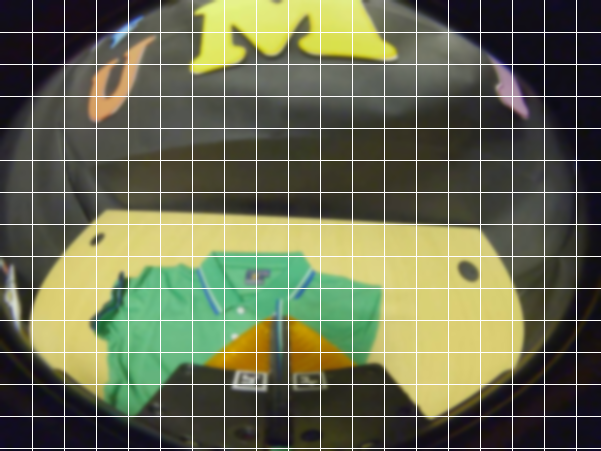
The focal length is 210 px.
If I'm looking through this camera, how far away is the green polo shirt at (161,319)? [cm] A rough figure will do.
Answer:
19 cm
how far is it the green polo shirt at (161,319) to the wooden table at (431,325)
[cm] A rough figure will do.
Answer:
37 cm
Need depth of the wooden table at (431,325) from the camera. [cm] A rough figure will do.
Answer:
21 cm
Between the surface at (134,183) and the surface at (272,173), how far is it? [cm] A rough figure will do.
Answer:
37 cm
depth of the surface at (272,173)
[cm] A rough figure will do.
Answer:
33 cm
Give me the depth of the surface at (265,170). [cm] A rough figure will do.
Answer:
33 cm
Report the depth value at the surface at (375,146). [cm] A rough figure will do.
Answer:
28 cm
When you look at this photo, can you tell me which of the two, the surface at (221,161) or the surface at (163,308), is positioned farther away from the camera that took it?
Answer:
The surface at (221,161)
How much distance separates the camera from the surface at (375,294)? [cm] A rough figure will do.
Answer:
26 cm
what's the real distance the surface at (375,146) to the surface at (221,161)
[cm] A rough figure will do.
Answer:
26 cm
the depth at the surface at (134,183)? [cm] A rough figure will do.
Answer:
37 cm
